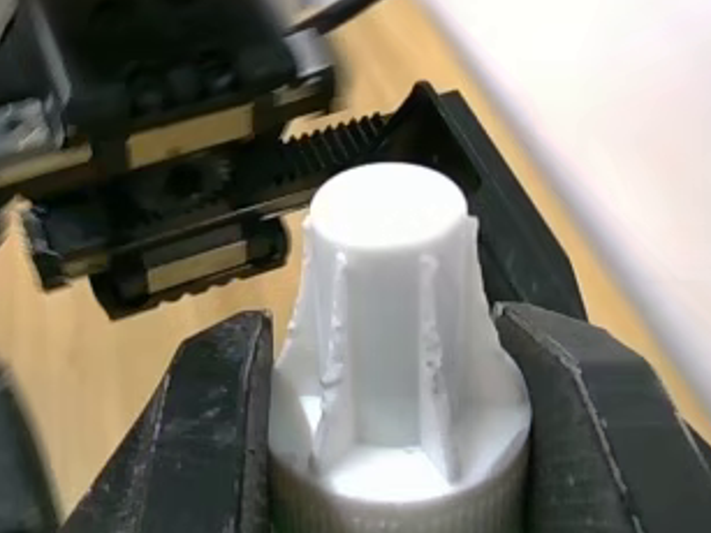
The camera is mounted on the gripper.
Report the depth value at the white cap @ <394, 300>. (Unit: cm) About 7.6cm from the camera.
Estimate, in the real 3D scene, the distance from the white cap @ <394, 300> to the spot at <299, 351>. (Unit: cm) ~1.3cm
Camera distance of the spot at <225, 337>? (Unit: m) Roughly 0.089m.
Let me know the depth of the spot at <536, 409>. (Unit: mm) It's 87mm away.
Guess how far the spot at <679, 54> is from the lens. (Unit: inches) 13.8in from the camera.
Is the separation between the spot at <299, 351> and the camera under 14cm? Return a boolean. True
